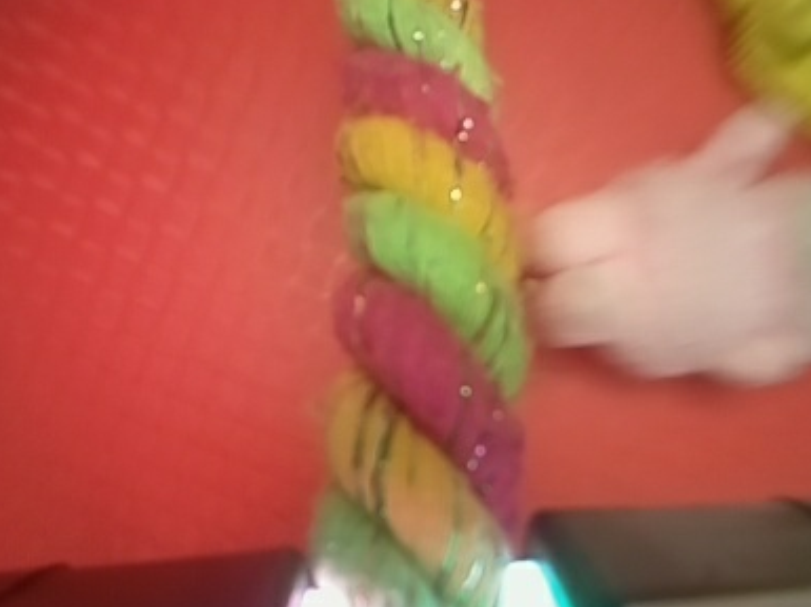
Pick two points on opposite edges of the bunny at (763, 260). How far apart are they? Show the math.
Physical size ≈ 5.2 cm
Edges: (749, 109), (775, 382)
Size in the image = √((775 - 749)² + (382 - 109)²) = 274 px
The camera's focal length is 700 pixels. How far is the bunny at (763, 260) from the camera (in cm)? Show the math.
Depth = focal length · physical size / size in the image = 700 · 5.2 / 274 = 13.3 cm
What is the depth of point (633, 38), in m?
0.156
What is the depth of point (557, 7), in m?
0.156
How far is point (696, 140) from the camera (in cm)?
15.6
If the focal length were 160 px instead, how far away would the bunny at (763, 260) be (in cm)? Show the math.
Depth = focal length · physical size / size in the image = 160 · 5.2 / 274 = 3.0 cm
